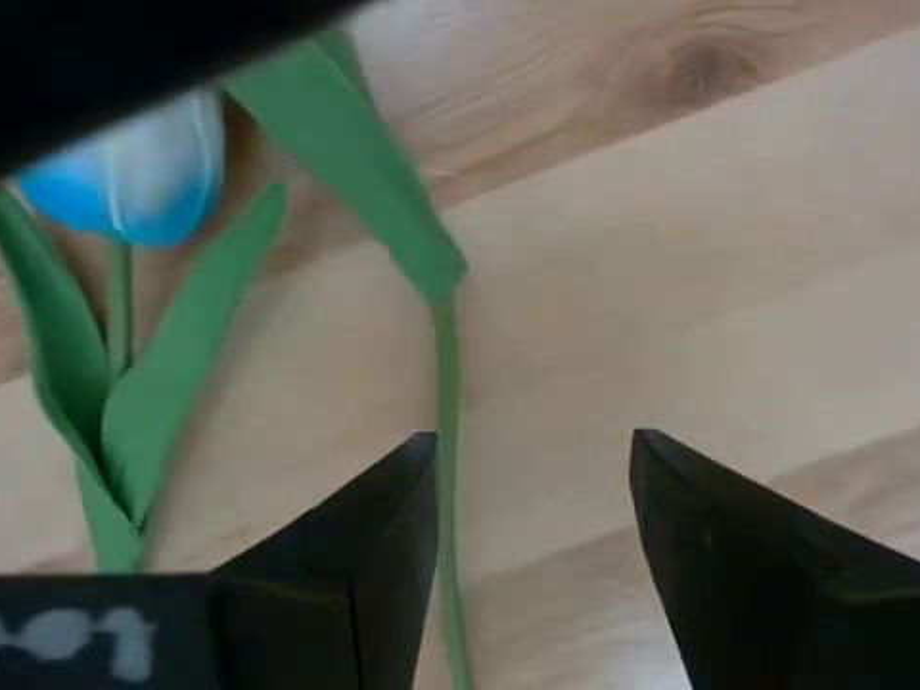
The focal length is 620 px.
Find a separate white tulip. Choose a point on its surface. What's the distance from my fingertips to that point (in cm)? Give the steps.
Where the fingertips would meet: at (542, 459), depth ≈ 11.0 cm
Separate white tulip: at (138, 169), depth ≈ 10.4 cm
Ahead = object depth - fingertip depth = 10.4 - 11.0 = -0.6 cm
Right of the fingertips ≈ -6.8 cm
Down from the fingertips ≈ -5.0 cm
Straight-line distance = √(ahead² + right² + down²) = √((-0.6)² + (-6.8)² + (-5.0)²) = 8.5 cm
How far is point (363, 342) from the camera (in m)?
0.14
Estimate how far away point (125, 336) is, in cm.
13.2
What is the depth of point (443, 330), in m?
0.14
